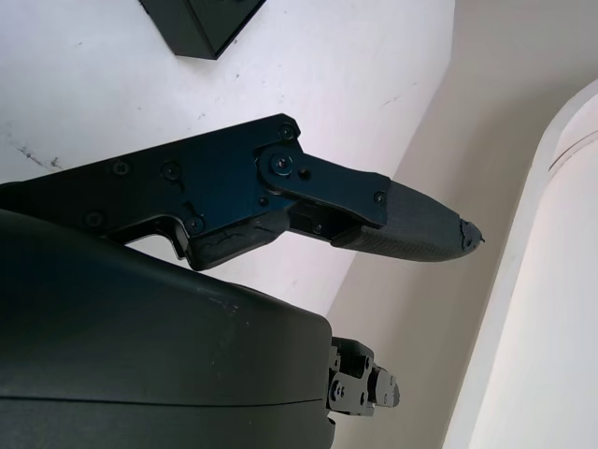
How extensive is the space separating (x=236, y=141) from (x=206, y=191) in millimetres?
14

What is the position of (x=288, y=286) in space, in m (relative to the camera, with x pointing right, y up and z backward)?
(-0.025, -0.082, -0.496)

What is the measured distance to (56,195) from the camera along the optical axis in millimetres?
68

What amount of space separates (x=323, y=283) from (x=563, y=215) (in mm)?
542

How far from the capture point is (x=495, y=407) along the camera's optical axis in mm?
654

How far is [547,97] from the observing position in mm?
871

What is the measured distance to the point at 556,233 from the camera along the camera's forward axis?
2.455 feet

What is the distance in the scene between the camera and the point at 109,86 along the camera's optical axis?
0.21 metres

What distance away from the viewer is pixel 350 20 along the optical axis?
429mm

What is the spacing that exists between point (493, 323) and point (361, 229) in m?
0.61

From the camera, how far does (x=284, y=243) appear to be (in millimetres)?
449

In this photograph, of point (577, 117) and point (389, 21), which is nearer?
point (389, 21)

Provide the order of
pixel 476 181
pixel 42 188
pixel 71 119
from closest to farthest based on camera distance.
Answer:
pixel 42 188 < pixel 71 119 < pixel 476 181

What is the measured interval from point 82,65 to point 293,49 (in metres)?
0.20

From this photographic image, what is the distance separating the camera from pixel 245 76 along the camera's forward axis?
30.3 centimetres

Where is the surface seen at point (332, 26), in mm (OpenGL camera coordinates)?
(28, 216, -397)

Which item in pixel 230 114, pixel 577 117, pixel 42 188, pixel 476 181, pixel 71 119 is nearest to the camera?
pixel 42 188

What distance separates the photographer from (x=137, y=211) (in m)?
0.07

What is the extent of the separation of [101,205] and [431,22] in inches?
31.18

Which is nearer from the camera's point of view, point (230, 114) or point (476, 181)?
point (230, 114)

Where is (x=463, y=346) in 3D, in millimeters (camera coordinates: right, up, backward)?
(321, -248, -747)

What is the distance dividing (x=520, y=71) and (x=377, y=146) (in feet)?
1.76

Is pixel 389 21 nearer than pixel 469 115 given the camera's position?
Yes
